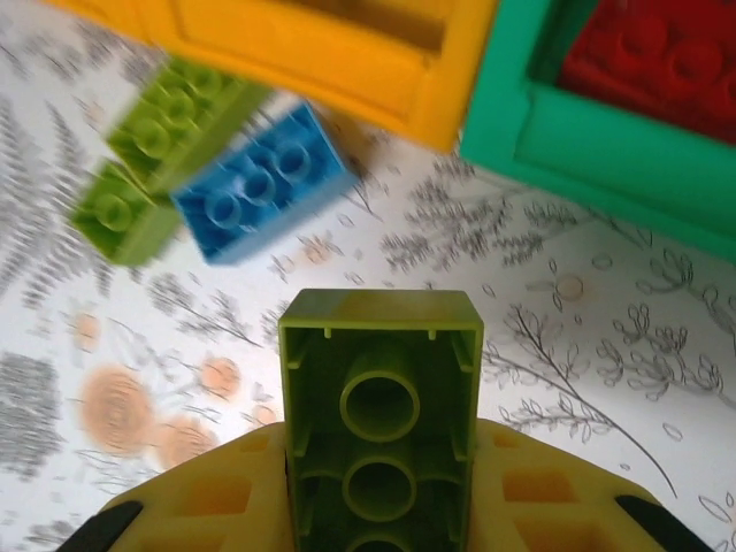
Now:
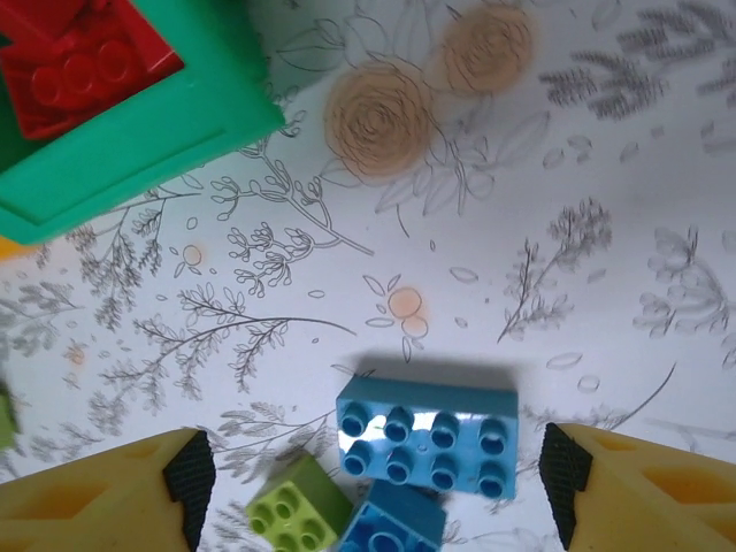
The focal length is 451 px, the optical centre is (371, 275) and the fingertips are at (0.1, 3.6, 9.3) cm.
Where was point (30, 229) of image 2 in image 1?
[504, 154]
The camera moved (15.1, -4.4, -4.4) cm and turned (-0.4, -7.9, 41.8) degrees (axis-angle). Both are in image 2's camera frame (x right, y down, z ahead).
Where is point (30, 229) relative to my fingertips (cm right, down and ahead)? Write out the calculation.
Match in image 1: (504, 154)
Lens distortion: small
Without the rotation = (504, 154) rotated by (0.4, 7.9, -41.8) degrees = (447, 64)
Disparity in x = 447 - 30 = 417 px
Pixels from centre = 447 - 371 = 76 px
Depth = (focal length * move right - pixels from centre * move ahead) / disparity = (451 * 15.1 - 76 * (-4.4)) / 417 = (6810.1 - (-334.4)) / 417 = 7144.5 / 417 = 17.1 cm
Right of the camera: about -13.1 cm
Down from the camera: about -1.8 cm
From the fingertips = (right, down, depth) - fingertips = (-13.1, -1.8, 17.1) - (0.1, 3.6, 9.3) = (-13.2, -5.4, 7.8) cm
Between the fingers? no
